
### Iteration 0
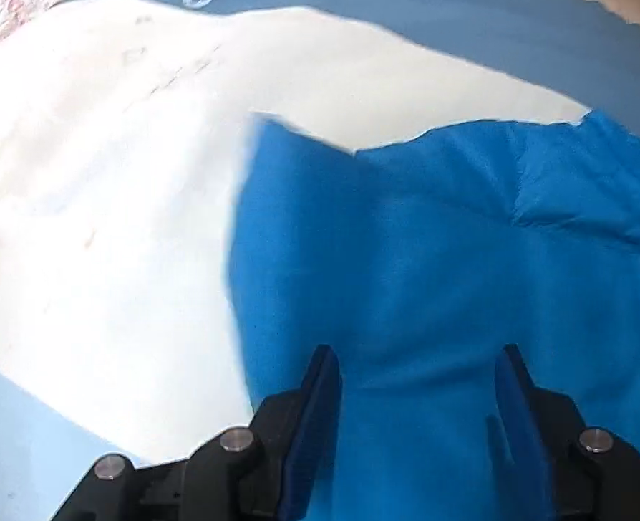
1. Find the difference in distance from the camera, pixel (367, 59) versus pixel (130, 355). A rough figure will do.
11 cm

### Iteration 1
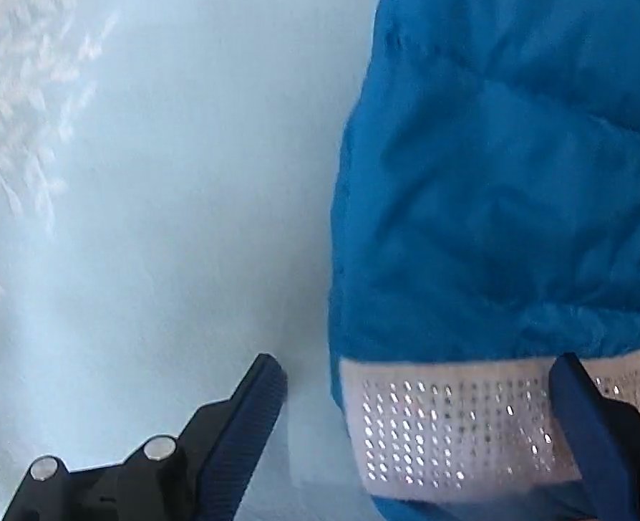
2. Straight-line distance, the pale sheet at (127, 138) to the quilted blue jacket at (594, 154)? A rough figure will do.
14 cm
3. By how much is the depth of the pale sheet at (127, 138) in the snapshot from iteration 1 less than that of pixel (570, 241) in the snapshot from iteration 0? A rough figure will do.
8 cm
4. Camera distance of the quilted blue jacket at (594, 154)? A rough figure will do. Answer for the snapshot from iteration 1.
11 cm

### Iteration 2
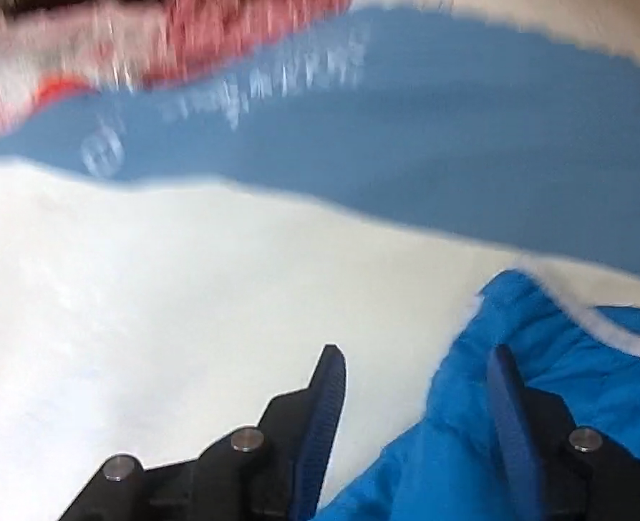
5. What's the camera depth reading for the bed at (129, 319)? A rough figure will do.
22 cm
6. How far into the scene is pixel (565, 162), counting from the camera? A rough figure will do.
27 cm
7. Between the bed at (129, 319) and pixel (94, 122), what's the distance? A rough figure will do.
19 cm

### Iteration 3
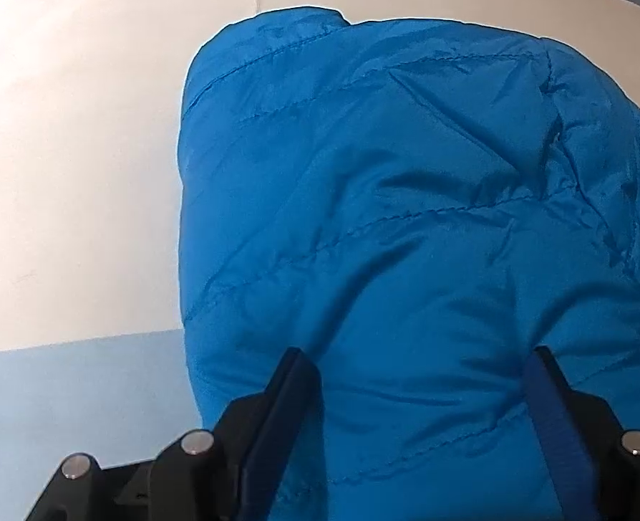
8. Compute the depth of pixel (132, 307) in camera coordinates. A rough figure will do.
18 cm
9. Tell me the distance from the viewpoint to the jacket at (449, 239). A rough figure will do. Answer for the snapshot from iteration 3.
12 cm
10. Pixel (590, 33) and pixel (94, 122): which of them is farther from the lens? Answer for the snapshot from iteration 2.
pixel (590, 33)
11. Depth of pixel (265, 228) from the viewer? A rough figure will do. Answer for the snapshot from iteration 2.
24 cm
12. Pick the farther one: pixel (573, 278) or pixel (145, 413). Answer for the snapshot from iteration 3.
pixel (145, 413)
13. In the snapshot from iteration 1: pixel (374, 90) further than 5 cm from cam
yes
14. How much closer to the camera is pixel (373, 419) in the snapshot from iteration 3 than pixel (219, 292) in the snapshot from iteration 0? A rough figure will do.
10 cm
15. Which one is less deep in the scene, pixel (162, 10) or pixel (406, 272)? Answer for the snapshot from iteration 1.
pixel (406, 272)
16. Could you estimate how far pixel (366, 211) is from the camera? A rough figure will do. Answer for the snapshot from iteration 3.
13 cm
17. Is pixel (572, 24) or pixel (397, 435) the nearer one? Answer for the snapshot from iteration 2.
pixel (397, 435)
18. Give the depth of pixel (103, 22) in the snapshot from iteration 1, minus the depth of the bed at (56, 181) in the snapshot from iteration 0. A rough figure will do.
-11 cm
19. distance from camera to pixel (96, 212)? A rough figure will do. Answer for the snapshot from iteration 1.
12 cm
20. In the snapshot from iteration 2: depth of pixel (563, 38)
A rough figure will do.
36 cm
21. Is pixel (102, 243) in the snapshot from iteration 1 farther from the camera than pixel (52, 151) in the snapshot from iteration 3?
no
